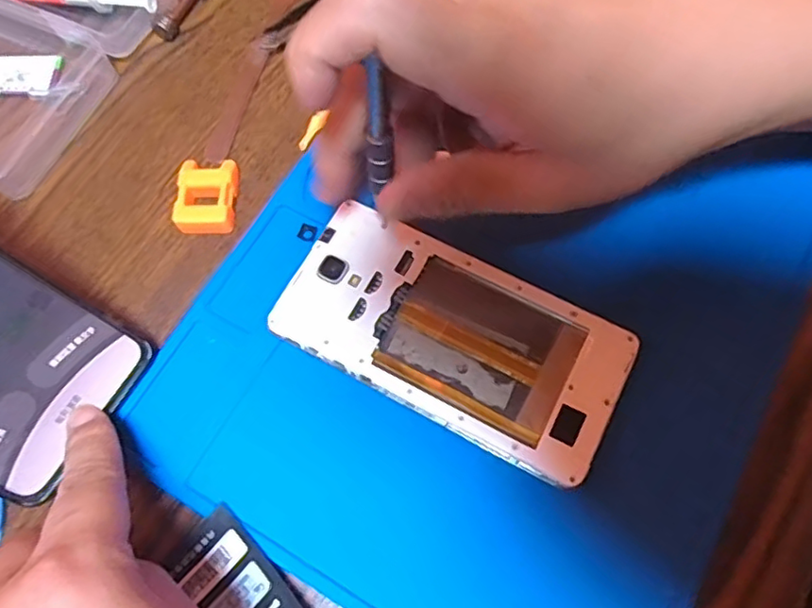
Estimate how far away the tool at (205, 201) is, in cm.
27.8
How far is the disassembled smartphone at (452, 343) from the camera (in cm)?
25.2
